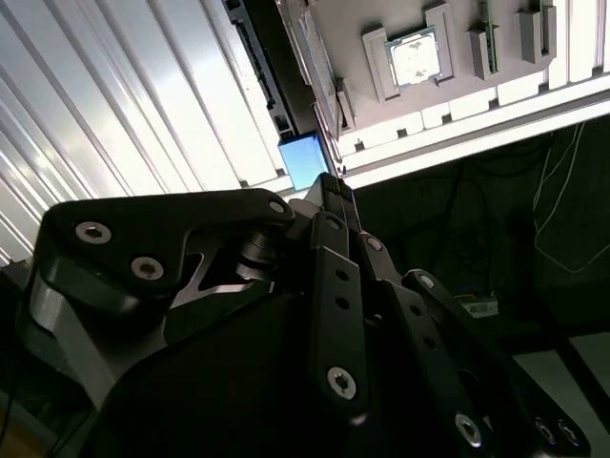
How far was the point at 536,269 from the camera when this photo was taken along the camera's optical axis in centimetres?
142.5

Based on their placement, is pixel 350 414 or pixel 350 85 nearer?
pixel 350 414

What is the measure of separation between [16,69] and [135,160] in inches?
4.78

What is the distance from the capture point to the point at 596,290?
57.90 inches

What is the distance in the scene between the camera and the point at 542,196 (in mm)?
1268

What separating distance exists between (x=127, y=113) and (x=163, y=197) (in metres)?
0.300

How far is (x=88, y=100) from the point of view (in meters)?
0.340

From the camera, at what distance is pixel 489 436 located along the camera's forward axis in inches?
2.68

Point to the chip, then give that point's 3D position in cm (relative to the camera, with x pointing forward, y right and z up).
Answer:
(415,58), at (28.8, 8.6, 12.9)

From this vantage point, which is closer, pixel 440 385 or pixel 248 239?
pixel 440 385

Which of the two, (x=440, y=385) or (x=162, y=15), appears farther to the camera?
(x=162, y=15)

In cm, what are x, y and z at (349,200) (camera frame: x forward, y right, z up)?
(15.1, 1.8, 1.1)

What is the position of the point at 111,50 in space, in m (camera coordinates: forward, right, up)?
(0.315, -0.162, 0.150)

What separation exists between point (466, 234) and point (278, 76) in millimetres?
1330

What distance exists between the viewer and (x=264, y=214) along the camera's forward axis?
108mm

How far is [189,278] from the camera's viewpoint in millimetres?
96

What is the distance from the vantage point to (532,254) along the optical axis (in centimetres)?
139.0

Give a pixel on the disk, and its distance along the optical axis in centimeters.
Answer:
(302,160), 19.0 centimeters

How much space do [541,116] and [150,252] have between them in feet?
1.182
